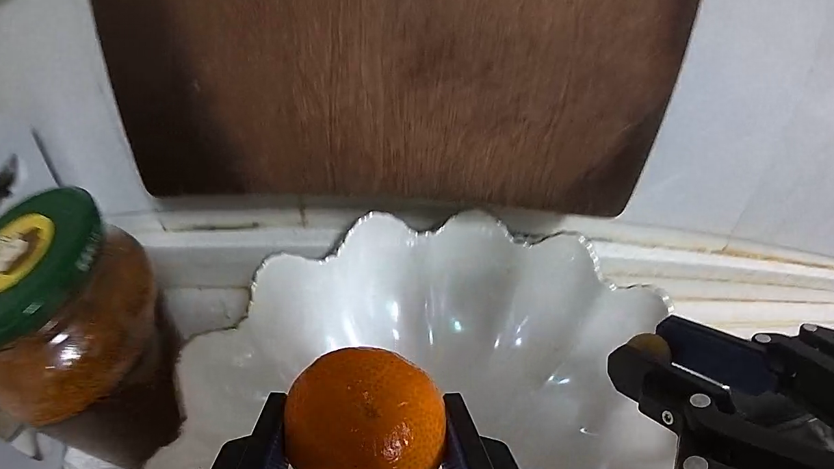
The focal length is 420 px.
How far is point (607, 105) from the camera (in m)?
0.15
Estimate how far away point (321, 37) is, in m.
0.14
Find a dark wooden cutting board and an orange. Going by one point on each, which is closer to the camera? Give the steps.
Dark wooden cutting board: pixel (423, 14), depth ~ 13.4 cm
Orange: pixel (362, 413), depth ~ 9.5 cm
Comparison: 9.5 < 13.4
Answer: orange
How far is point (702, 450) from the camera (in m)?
0.08
